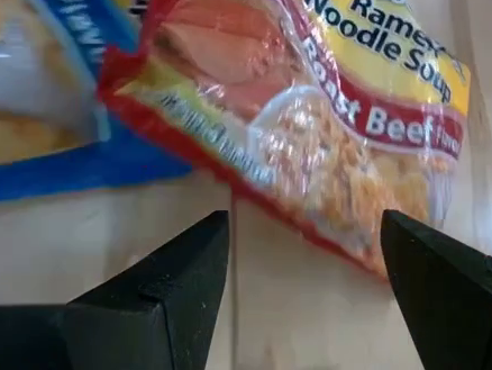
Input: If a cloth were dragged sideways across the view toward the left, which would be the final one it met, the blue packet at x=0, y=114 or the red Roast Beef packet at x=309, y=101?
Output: the blue packet
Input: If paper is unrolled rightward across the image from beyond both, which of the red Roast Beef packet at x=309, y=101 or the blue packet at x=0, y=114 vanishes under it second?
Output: the red Roast Beef packet
